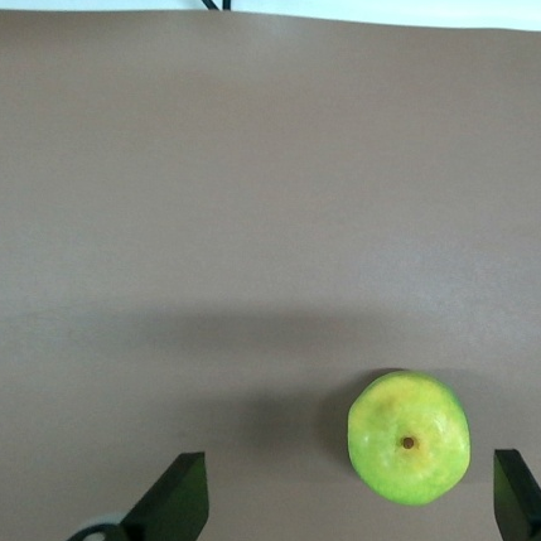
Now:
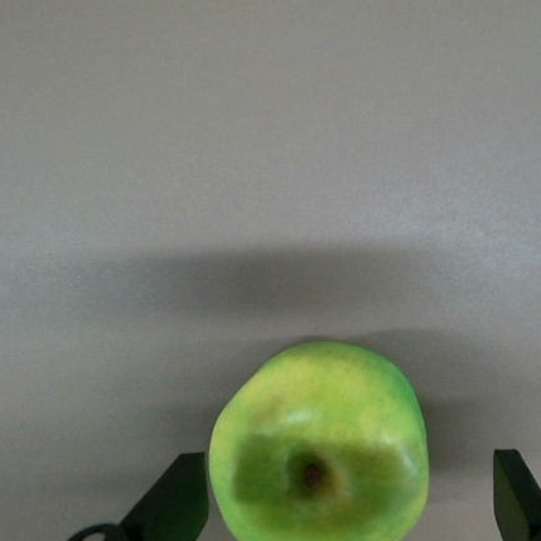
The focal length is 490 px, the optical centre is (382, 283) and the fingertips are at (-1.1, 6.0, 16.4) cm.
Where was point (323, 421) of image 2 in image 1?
[418, 411]
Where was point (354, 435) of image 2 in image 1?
[435, 420]
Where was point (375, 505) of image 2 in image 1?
[443, 459]
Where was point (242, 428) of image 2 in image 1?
[372, 412]
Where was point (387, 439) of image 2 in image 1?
[452, 424]
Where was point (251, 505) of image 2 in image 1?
[375, 455]
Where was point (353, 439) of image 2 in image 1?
[434, 422]
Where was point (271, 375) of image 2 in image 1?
[387, 385]
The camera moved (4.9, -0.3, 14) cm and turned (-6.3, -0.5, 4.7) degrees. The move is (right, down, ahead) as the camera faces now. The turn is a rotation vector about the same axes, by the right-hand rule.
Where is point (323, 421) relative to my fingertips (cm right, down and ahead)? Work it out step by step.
Match in image 1: (418, 411)
Lens distortion: small
With the camera's turn undone = (418, 411) rotated by (6.3, 0.5, -4.7) degrees = (429, 352)
Parallax in x = 429 - 323 = 106 px
Pixels from centre = 429 - 382 = 47 px
Depth = (focal length * move right - pixels from centre * move ahead) / parallax = (490 * 4.9 - 47 * 14) / 106 = (2401 - 658) / 106 = 1743 / 106 = 16.4 cm
Right of the camera = (x - centre x) * depth / focal length = (323 - 382) * 16.4 / 490 = -2.0 cm
Down from the camera = (y - centre y) * depth / focal length = (421 - 283) * 16.4 / 490 = 4.6 cm
Offset = (right, down, depth) - fingertips = (-2.0, 4.6, 16.4) - (-1.1, 6.0, 16.4) = (-0.9, -1.4, 0.0) cm
Is that point where the fingertips would close? maybe
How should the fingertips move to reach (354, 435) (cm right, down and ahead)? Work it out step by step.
Match in image 1: (435, 420)
Lens distortion: small
With the camera's turn undone = (435, 420) rotated by (6.3, 0.5, -4.7) degrees = (447, 359)
Parallax in x = 447 - 354 = 93 px
Pixels from centre = 447 - 382 = 65 px
Depth = (focal length * move right - pixels from centre * move ahead) / parallax = (490 * 4.9 - 65 * 14) / 93 = (2401 - 910) / 93 = 1491 / 93 = 16.0 cm
Right of the camera = (x - centre x) * depth / focal length = (354 - 382) * 16.0 / 490 = -0.9 cm
Down from the camera = (y - centre y) * depth / focal length = (435 - 283) * 16.0 / 490 = 5.0 cm
Offset = (right, down, depth) - fingertips = (-0.9, 5.0, 16.0) - (-1.1, 6.0, 16.4) = (0.2, -1.0, -0.4) cm
Is that point where the fingertips would close? maybe
